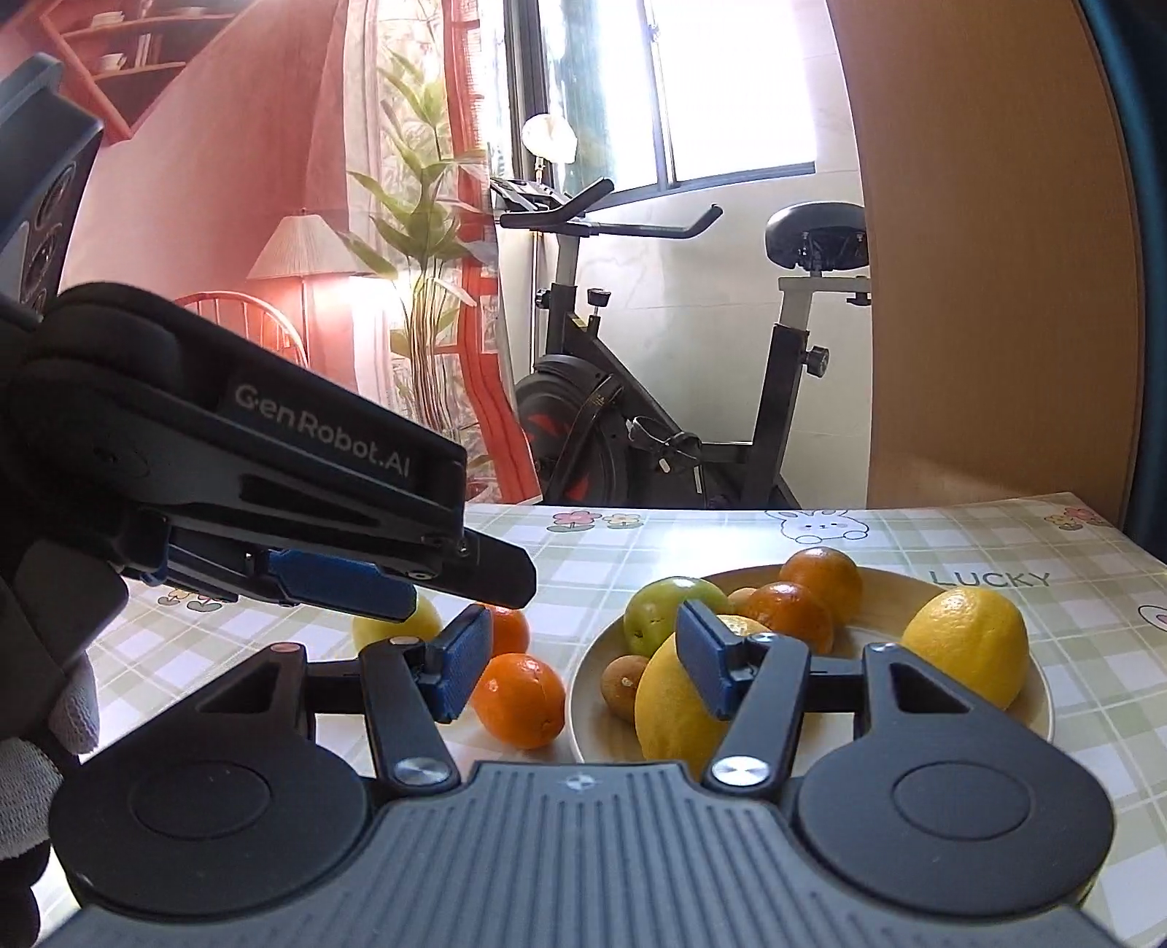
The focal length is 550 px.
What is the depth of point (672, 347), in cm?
143.5
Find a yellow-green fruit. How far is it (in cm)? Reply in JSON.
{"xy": [970, 633], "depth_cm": 15.7}
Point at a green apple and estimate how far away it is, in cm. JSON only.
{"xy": [650, 613], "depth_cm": 23.2}
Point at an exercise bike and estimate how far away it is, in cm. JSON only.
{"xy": [605, 445], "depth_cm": 124.7}
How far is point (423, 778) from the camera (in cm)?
5.8
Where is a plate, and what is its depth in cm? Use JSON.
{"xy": [602, 739], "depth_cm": 19.7}
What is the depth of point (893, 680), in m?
0.07
